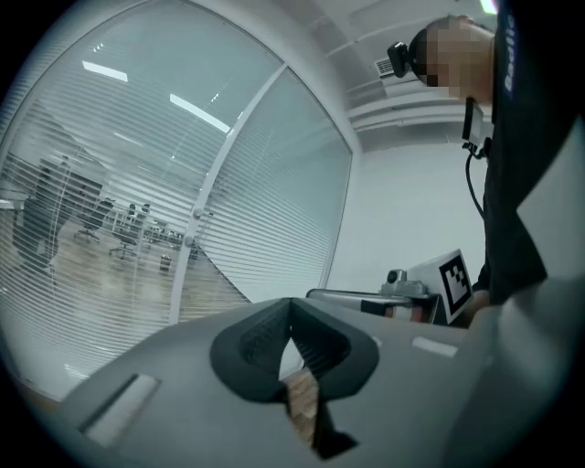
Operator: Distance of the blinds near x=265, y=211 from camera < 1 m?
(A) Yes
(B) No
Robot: (A) Yes
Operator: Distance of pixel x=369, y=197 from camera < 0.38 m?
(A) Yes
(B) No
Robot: (B) No
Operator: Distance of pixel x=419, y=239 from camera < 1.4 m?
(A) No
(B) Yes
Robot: (B) Yes
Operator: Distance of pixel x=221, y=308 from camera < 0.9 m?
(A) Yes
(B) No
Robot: (A) Yes
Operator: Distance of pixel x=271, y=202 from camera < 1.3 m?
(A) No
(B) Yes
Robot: (B) Yes
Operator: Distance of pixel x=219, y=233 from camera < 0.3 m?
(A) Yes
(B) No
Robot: (B) No
